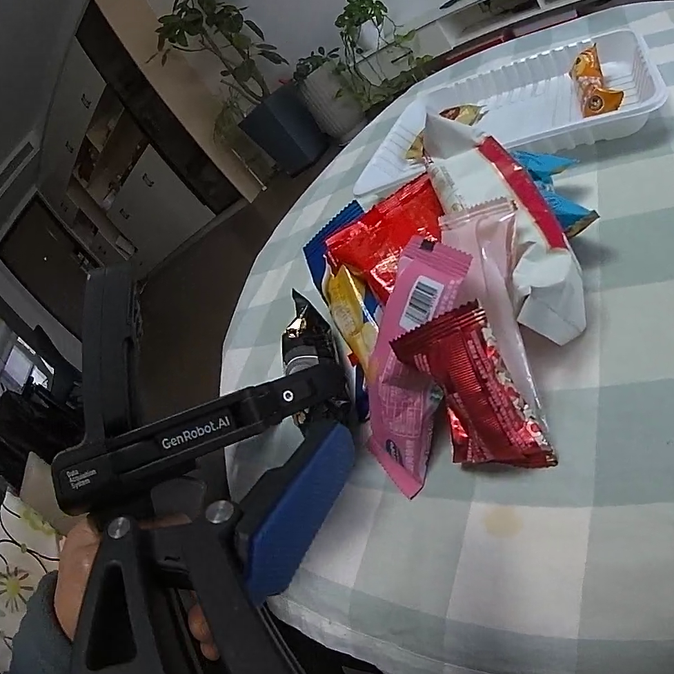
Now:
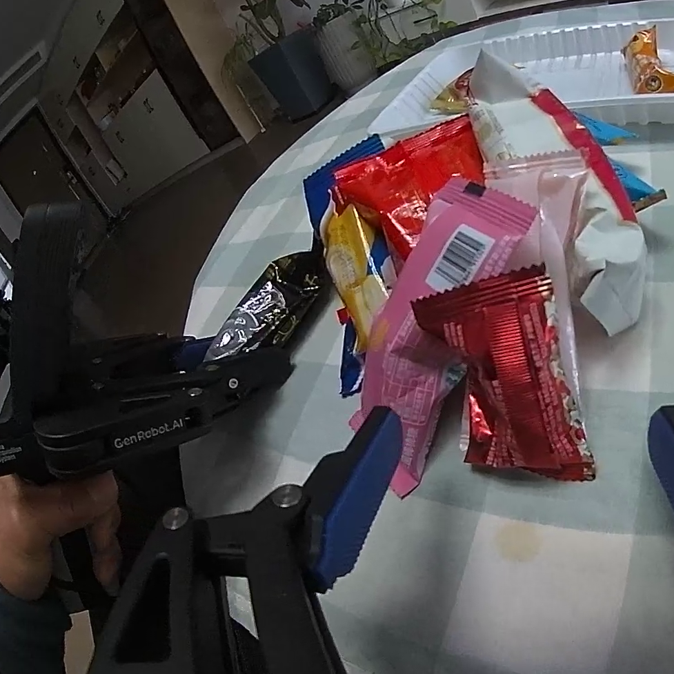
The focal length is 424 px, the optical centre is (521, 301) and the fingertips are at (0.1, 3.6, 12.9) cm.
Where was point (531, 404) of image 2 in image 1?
[486, 408]
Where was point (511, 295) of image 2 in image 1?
[456, 327]
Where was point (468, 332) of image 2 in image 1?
[431, 360]
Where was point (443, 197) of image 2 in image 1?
[407, 254]
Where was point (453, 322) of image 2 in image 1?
[420, 353]
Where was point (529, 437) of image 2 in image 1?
[491, 434]
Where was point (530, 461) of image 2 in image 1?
[497, 454]
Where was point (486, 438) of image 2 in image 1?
[464, 440]
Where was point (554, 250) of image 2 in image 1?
[496, 283]
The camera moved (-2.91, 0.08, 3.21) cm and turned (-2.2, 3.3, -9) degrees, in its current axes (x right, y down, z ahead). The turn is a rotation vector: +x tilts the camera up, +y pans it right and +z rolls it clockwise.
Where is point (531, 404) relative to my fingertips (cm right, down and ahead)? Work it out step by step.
Match in image 1: (486, 408)
Lens distortion: small
With the camera's turn undone = (486, 408) rotated by (2.2, -3.3, 9) degrees = (447, 383)
Disparity in x = 447 - 531 = -84 px
Pixels from centre = 447 - 521 = -74 px
Depth = (focal length × move right - pixels from centre × move ahead) / disparity = (424 × (-2.91) - (-74) × 3.21) / (-84) = (-1233.84 - (-237.54)) / (-84) = -996.3 / (-84) = 11.9 cm
Right of the camera = (x - centre x) × depth / focal length = (531 - 521) × 11.9 / 424 = 0.3 cm
Down from the camera = (y - centre y) × depth / focal length = (404 - 301) × 11.9 / 424 = 2.9 cm
From the fingertips = (right, down, depth) - fingertips = (0.3, 2.9, 11.9) - (0.1, 3.6, 12.9) = (0.2, -0.7, -1.0) cm
Is that point where the fingertips would close? yes
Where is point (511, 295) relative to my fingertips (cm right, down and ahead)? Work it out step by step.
Match in image 1: (456, 327)
Lens distortion: small
With the camera's turn undone = (456, 327) rotated by (2.2, -3.3, 9) degrees = (429, 298)
Disparity in x = 429 - 511 = -82 px
Pixels from centre = 429 - 521 = -92 px
Depth = (focal length × move right - pixels from centre × move ahead) / disparity = (424 × (-2.91) - (-92) × 3.21) / (-82) = (-1233.84 - (-295.32)) / (-82) = -938.52 / (-82) = 11.4 cm
Right of the camera = (x - centre x) × depth / focal length = (511 - 521) × 11.4 / 424 = -0.3 cm
Down from the camera = (y - centre y) × depth / focal length = (295 - 301) × 11.4 / 424 = -0.2 cm
From the fingertips = (right, down, depth) - fingertips = (-0.3, -0.2, 11.4) - (0.1, 3.6, 12.9) = (-0.4, -3.8, -1.5) cm
Is that point where the fingertips would close? no
